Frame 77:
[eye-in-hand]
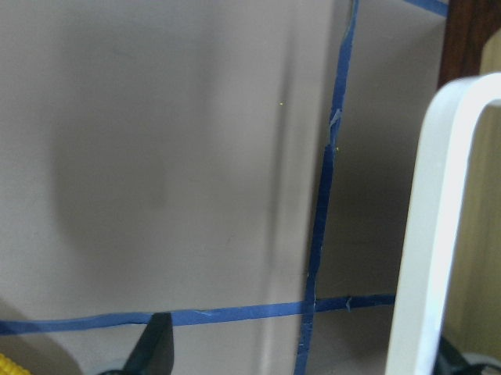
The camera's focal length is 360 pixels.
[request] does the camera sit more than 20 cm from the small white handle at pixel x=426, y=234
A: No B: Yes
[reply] A
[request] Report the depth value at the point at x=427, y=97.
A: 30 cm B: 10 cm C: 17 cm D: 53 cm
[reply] A
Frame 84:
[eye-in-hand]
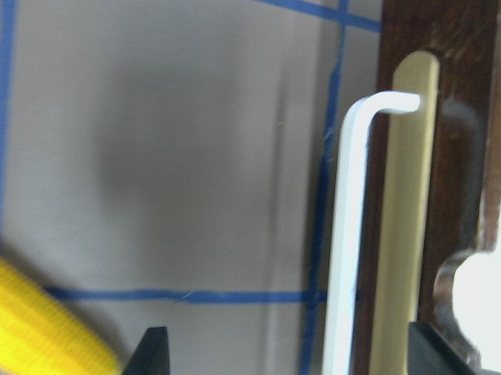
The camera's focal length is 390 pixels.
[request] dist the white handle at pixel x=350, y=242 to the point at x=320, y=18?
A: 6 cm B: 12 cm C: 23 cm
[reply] C
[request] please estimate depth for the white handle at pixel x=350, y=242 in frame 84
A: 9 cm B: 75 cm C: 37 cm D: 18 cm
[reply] D
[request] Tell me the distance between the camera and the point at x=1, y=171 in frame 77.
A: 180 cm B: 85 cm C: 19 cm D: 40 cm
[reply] C
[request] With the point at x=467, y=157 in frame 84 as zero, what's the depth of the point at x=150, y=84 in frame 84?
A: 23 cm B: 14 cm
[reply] B
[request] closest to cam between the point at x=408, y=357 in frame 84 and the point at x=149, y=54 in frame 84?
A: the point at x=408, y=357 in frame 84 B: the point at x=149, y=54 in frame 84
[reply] A
